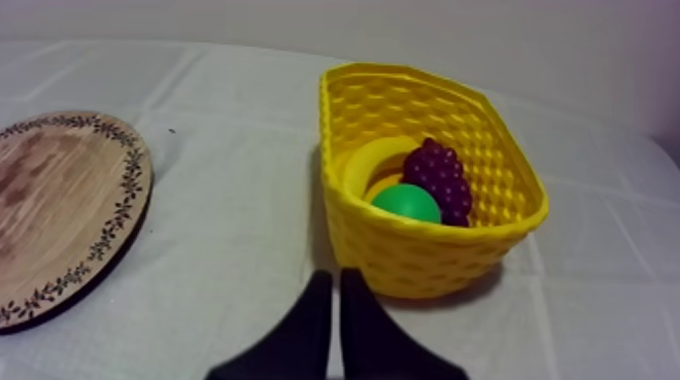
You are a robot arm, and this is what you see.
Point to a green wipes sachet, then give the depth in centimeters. Green wipes sachet not visible
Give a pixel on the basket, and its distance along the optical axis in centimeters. (407,255), 26 centimetres
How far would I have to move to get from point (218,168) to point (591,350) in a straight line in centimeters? 41
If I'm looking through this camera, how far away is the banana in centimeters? 39
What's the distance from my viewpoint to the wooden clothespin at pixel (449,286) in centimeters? Not visible
